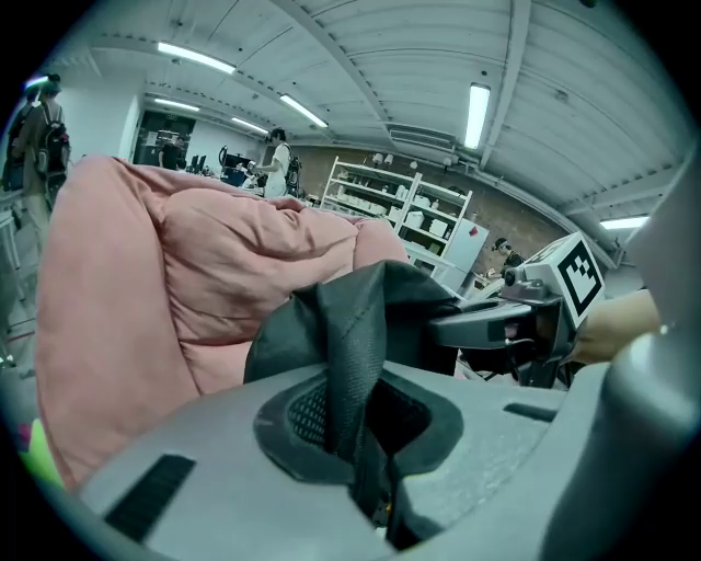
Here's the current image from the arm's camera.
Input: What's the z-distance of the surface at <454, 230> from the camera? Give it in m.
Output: Around 2.62 metres
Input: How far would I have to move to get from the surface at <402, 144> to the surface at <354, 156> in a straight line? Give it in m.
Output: Around 1.24 metres
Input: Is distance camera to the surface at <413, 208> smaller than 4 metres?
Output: Yep
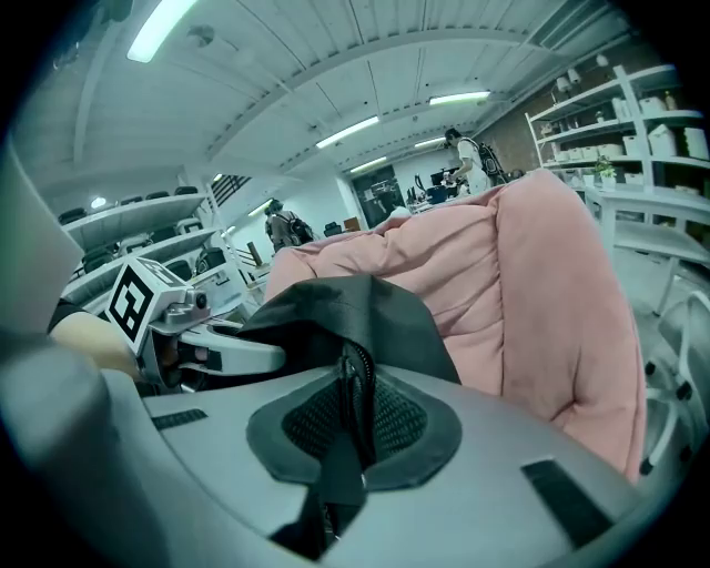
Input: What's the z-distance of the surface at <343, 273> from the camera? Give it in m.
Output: Around 0.34 metres
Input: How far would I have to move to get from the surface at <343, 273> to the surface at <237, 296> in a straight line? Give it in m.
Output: Around 1.97 metres
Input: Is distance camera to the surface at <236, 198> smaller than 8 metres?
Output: Yep
